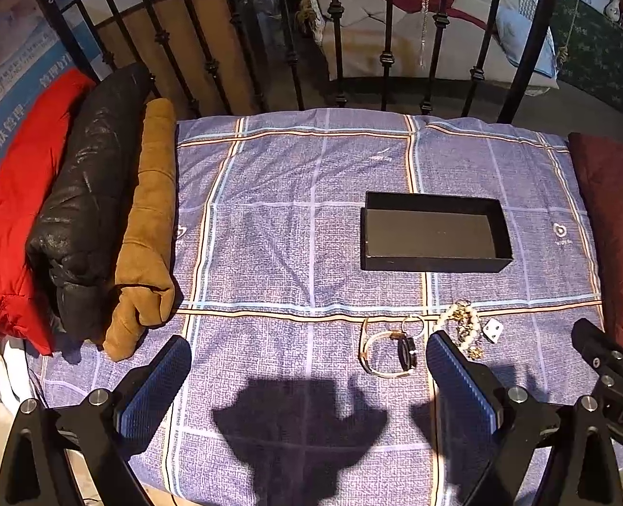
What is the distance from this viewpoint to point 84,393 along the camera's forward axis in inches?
11.87

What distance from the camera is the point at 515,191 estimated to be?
398 millimetres

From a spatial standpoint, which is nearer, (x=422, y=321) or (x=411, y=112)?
(x=422, y=321)

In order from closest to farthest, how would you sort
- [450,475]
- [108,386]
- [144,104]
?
[450,475] → [108,386] → [144,104]

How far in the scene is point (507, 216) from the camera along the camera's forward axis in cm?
38.0

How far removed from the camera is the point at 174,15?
0.484 m

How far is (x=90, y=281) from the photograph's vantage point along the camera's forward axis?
25.5cm

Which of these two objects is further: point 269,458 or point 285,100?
point 285,100

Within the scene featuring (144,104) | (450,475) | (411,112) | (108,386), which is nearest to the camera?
(450,475)

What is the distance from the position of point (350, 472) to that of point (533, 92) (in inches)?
56.84

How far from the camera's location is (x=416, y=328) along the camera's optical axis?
33.2cm

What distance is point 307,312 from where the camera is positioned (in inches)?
13.81

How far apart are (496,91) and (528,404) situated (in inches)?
70.84

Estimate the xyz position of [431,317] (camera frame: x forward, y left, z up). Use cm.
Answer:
(33.5, -14.8, -8.0)

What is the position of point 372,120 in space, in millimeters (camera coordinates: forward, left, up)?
(488, -111, 241)

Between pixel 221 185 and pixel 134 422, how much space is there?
0.415 meters

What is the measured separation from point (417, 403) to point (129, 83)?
0.645 meters

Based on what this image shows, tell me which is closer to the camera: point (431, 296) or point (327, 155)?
point (431, 296)

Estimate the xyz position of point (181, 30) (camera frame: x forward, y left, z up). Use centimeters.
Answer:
(52.8, 32.9, 56.3)

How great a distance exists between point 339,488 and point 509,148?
0.591 metres

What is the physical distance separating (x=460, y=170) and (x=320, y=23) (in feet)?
3.175

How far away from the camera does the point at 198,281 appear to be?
1.241 ft

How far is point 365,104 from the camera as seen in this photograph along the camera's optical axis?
121.8 centimetres
